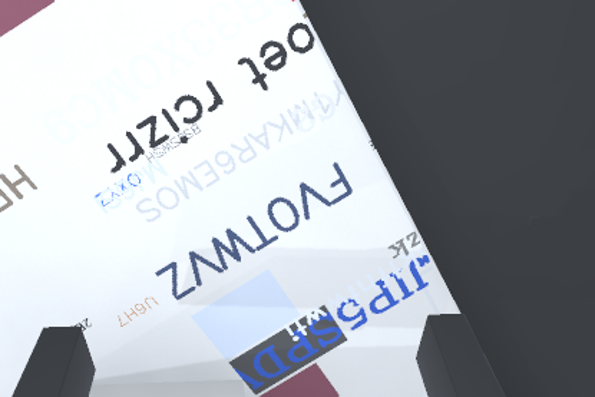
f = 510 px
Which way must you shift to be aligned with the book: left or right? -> My answer: left.
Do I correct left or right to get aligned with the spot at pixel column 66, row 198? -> Should be left.
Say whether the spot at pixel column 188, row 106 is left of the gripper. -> yes
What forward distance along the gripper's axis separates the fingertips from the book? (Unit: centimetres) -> 2.6 cm in the pointing direction.
